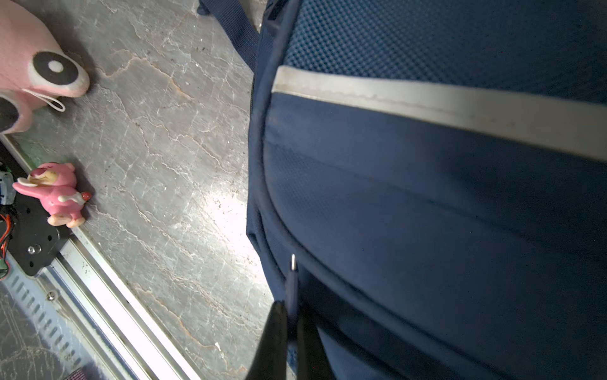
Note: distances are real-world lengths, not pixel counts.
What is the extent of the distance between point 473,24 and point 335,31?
0.134 feet

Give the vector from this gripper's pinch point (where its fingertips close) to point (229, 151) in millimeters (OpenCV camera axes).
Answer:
(-58, -85, 110)

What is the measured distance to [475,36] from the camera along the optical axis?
6.3 cm

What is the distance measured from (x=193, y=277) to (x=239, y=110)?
0.162 metres

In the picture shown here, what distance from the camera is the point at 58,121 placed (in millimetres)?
239

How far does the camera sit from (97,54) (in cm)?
22.7

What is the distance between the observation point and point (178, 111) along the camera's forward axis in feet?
0.696

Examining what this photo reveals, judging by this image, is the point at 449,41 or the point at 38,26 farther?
the point at 38,26

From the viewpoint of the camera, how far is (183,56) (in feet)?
0.685

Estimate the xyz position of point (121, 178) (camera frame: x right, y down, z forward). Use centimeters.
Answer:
(-18.1, -1.2, 22.7)

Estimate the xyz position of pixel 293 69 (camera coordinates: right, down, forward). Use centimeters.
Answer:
(0.1, -4.1, 7.7)

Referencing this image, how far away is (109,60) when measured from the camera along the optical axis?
0.735 feet

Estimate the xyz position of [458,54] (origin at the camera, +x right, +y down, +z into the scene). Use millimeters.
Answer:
(50, -38, 63)

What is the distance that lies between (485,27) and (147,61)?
26.6cm

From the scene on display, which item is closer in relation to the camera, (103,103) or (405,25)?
(405,25)

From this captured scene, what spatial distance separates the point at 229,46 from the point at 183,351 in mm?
292

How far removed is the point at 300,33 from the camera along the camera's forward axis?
78mm

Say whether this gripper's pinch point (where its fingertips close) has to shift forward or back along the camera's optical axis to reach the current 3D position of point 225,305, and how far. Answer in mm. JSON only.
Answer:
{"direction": "forward", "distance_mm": 118}

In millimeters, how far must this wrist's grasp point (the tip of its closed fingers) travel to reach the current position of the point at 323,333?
17

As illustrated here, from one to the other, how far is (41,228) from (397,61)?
36.4cm

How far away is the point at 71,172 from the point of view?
230 millimetres

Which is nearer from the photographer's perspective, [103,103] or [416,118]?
[416,118]

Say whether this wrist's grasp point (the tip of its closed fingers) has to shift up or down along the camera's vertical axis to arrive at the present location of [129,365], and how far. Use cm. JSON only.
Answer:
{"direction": "down", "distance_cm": 13.3}

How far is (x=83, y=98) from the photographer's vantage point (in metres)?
0.232

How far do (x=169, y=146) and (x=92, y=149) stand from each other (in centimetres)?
9.6
